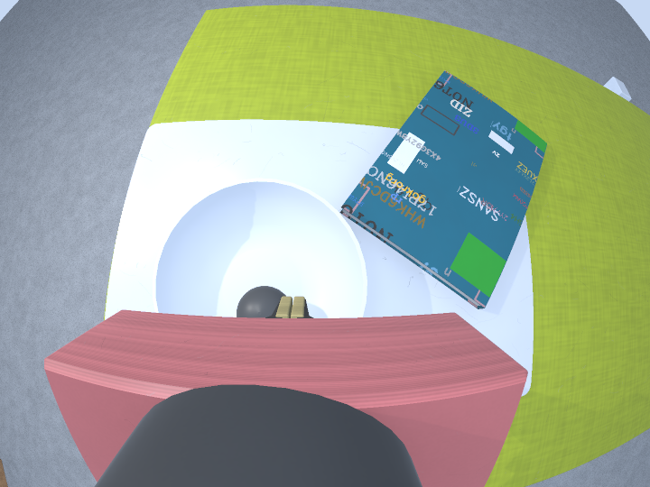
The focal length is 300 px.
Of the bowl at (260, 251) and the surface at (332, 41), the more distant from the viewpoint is the surface at (332, 41).
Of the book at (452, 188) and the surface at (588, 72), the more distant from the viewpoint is the surface at (588, 72).
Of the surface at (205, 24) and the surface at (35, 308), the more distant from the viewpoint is the surface at (35, 308).
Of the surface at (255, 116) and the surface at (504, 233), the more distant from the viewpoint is the surface at (255, 116).
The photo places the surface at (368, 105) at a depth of 30.4 centimetres.
